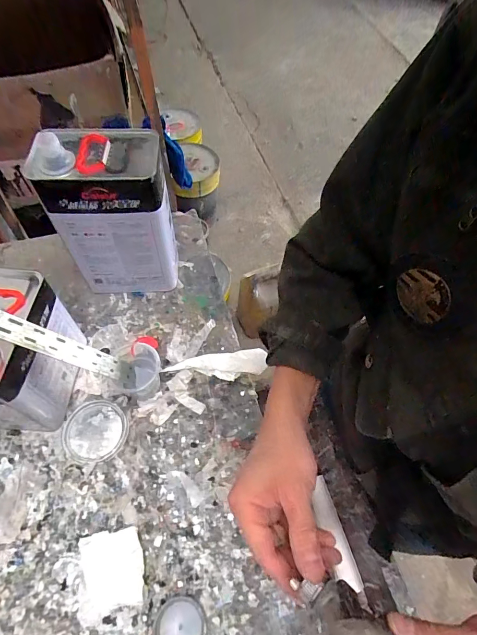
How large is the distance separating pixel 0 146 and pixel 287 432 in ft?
3.102

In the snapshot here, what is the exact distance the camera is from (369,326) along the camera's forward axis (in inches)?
15.03

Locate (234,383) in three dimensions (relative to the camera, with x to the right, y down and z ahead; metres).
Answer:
(-0.006, 0.109, 0.586)

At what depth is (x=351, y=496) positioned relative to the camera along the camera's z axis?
578 mm

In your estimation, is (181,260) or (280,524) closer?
(280,524)

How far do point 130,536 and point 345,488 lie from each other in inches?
13.63

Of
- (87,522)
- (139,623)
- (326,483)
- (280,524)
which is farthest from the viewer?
(326,483)

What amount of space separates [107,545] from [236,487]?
268mm

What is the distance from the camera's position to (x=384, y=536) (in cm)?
42.1

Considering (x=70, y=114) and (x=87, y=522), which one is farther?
(x=70, y=114)

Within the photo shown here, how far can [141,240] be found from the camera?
566 millimetres

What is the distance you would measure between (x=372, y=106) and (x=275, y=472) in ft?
8.420

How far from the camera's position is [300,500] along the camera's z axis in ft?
0.905

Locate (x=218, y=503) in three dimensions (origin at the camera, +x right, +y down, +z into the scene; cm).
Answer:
(-2.7, 26.1, 49.8)

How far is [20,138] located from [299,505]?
37.60 inches

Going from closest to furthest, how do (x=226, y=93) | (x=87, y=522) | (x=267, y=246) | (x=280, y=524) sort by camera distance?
(x=280, y=524) → (x=87, y=522) → (x=267, y=246) → (x=226, y=93)

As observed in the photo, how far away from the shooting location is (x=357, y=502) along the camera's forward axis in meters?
0.566

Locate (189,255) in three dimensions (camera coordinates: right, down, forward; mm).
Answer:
(-101, -126, 725)

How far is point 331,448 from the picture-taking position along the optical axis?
61.5cm

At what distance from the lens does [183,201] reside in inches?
60.01

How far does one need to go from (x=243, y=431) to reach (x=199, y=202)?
1.283 meters

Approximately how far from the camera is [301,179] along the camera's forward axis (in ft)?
6.255

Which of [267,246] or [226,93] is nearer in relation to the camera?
[267,246]
